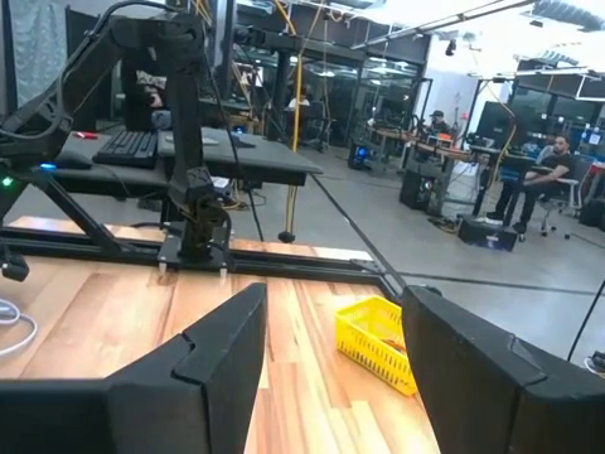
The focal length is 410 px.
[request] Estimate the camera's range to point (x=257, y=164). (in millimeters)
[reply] 1140
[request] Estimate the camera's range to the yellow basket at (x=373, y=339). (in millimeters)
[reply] 535
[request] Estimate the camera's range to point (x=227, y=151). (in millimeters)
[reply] 1169
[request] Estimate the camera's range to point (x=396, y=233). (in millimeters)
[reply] 4115
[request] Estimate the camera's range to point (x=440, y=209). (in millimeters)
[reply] 4826
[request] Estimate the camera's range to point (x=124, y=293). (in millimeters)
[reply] 630
